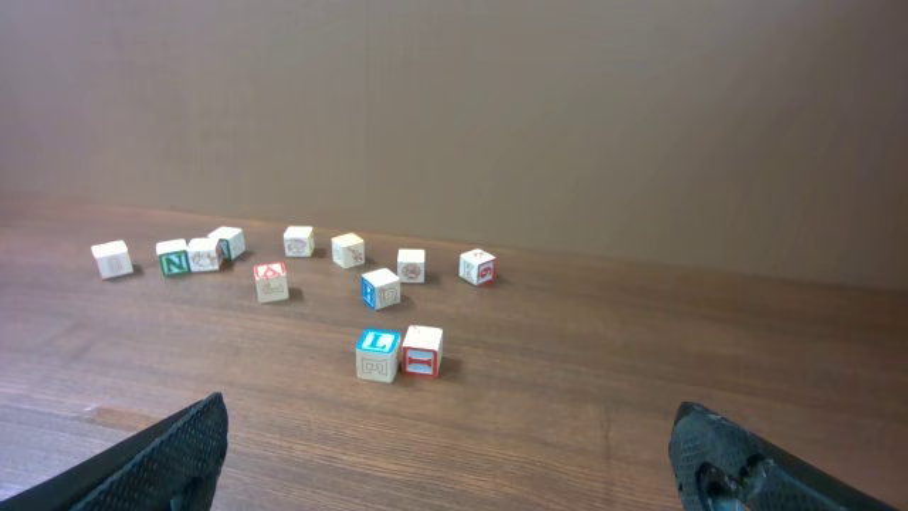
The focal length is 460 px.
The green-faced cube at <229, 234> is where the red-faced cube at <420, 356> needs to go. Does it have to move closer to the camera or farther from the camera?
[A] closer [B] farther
B
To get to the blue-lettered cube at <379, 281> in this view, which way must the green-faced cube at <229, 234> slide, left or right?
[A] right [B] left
A
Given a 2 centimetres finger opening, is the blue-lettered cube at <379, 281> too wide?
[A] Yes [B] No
A
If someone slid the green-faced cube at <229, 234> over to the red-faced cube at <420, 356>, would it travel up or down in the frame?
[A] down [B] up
A
